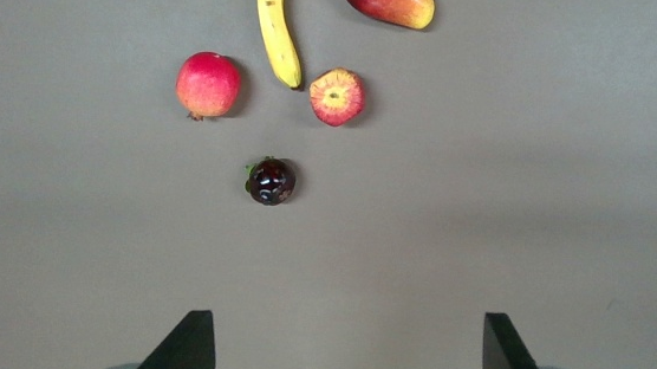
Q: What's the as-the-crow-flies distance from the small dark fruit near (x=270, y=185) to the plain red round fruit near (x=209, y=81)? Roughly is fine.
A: Looks like 15 cm.
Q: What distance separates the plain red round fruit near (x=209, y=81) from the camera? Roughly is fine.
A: Somewhere near 55 cm.
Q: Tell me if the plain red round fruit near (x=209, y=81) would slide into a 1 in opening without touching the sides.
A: no
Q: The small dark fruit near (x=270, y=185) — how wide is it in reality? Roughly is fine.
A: Probably around 6 cm.
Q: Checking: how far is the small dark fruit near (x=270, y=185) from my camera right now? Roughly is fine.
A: Around 58 cm.
